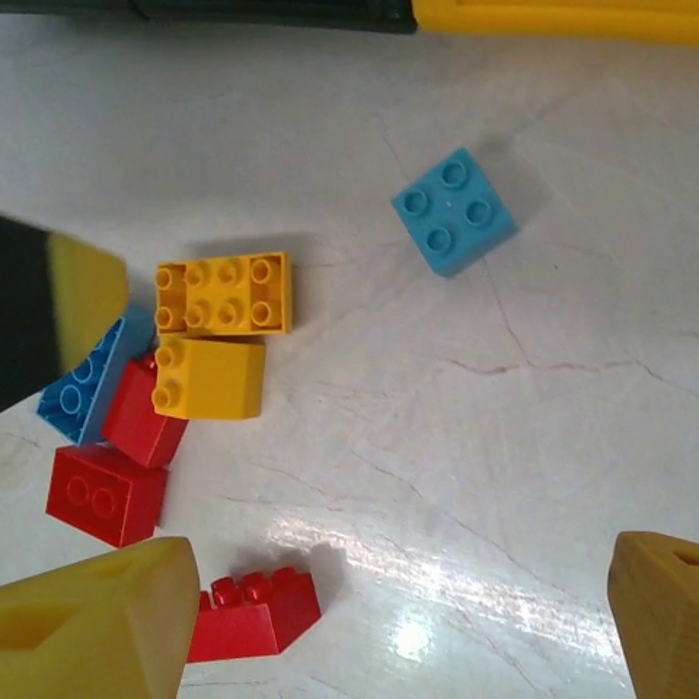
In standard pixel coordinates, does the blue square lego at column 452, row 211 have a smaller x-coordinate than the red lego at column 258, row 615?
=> No
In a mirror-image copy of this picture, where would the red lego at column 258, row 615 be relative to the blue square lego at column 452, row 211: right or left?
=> Right
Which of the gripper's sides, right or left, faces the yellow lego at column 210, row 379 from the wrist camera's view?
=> Left
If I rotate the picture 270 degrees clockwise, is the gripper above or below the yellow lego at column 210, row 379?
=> Above
